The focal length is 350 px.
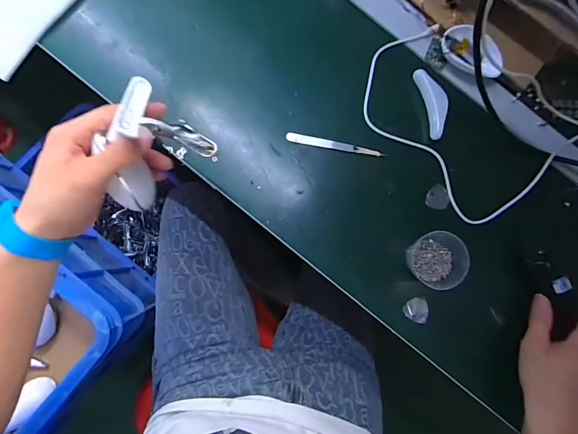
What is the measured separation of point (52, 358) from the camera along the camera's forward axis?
56.7cm

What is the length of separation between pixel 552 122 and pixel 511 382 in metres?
0.347

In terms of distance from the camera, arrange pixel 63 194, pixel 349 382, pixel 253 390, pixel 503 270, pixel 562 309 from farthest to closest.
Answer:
pixel 349 382
pixel 253 390
pixel 503 270
pixel 562 309
pixel 63 194

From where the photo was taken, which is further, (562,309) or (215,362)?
(215,362)

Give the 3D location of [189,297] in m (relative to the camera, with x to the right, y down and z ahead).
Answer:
(-0.162, 0.130, 0.574)

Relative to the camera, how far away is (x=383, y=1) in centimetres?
47.0

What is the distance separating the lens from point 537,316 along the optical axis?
418 mm

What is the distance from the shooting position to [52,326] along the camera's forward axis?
55.9cm

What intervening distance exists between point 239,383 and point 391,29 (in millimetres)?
522

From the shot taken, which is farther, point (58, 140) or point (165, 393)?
point (165, 393)

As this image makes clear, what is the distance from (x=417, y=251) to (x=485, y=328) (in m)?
0.140

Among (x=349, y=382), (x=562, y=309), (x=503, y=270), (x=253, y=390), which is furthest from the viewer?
(x=349, y=382)

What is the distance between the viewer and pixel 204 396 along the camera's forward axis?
49.9 centimetres

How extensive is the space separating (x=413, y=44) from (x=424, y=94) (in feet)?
0.229

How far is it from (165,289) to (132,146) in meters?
0.352

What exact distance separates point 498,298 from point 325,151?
286 millimetres

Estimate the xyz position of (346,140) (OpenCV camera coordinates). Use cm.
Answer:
(7.3, -9.7, 45.3)

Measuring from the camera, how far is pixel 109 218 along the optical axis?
95.6 cm

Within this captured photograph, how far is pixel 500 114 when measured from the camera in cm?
48.0

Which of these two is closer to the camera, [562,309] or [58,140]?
[58,140]

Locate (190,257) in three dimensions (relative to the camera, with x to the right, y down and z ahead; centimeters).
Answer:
(-17.1, 7.0, 61.2)

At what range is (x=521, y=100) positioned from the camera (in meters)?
0.482

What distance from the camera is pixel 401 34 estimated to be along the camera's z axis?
1.513 feet
